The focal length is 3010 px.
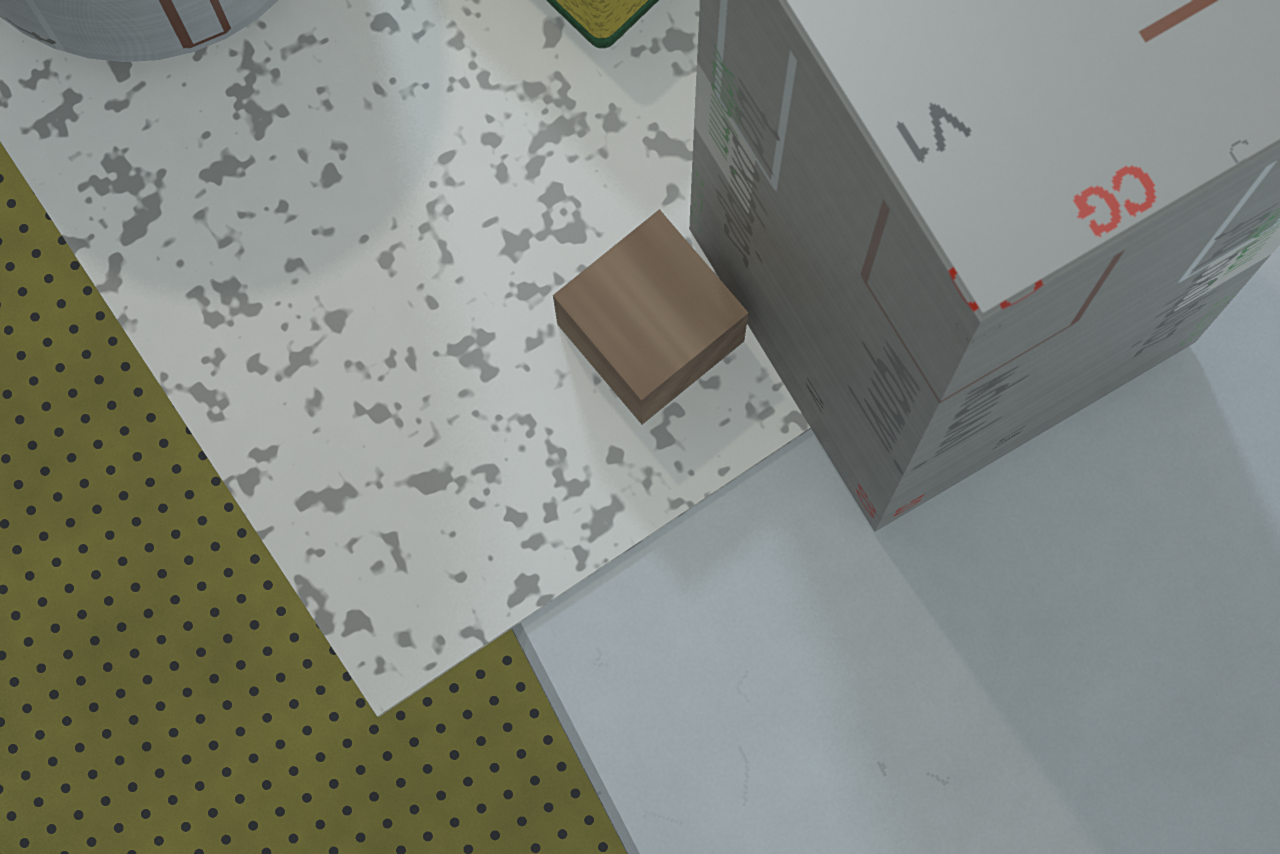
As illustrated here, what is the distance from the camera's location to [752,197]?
51.3 cm

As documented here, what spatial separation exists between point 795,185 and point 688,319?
0.106 m

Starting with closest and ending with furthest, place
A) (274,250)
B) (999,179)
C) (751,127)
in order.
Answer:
(999,179) → (751,127) → (274,250)

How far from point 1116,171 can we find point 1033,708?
20.7 cm

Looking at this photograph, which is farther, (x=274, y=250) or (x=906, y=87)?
(x=274, y=250)

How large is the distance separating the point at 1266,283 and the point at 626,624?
0.146 m

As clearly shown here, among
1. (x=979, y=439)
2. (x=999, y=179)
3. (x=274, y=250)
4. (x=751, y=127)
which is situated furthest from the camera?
(x=274, y=250)

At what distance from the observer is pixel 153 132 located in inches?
23.95

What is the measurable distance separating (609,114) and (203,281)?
0.290 feet

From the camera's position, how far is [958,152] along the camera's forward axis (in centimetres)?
40.3

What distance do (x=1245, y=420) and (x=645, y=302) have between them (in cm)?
12.4

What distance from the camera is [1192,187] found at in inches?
15.83

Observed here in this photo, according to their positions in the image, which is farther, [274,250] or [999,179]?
[274,250]

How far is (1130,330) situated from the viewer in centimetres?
51.2

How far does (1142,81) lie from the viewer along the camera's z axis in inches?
15.94

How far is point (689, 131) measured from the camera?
0.608 metres

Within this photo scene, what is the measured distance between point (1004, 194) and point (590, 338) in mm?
181

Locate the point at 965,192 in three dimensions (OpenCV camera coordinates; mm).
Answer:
(44, -31, 402)

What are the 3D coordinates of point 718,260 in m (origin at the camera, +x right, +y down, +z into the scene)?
(0.015, -0.033, 0.589)

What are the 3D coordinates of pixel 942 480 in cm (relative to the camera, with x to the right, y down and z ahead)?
(5.8, 1.0, 57.2)

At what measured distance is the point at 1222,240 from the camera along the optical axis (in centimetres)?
46.6

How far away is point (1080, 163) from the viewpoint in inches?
15.86
